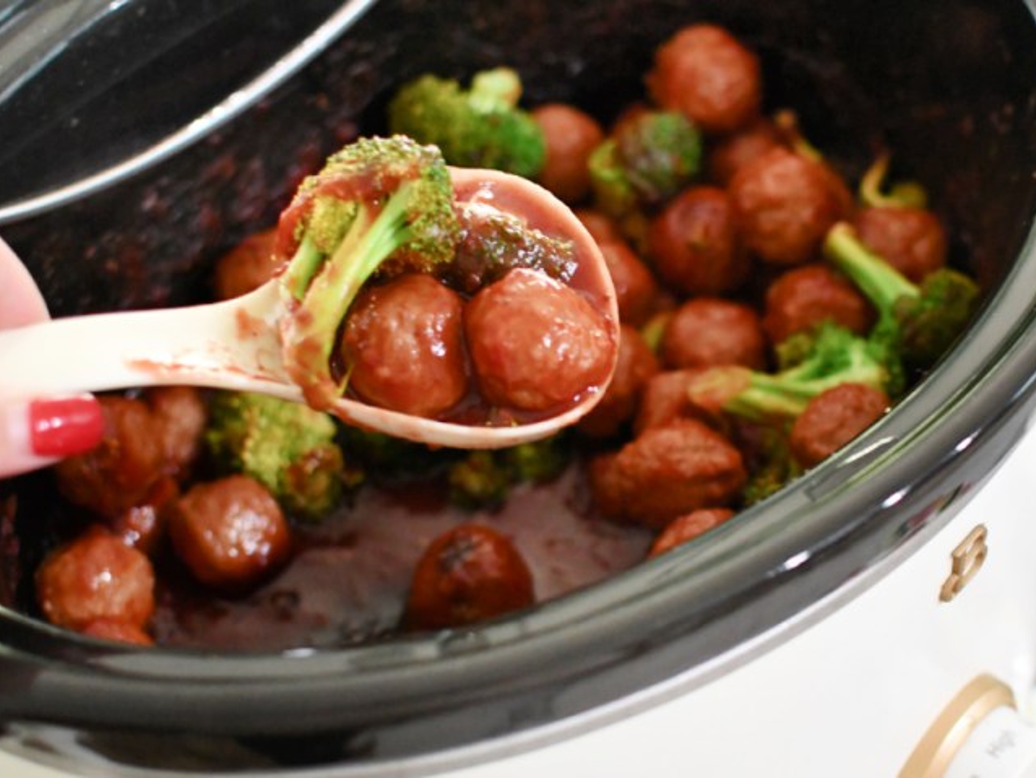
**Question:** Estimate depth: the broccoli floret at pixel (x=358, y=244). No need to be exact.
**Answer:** 15 in

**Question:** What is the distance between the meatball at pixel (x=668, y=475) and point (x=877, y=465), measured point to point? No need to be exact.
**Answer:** 4 in

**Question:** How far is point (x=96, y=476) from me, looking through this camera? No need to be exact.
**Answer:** 18 in

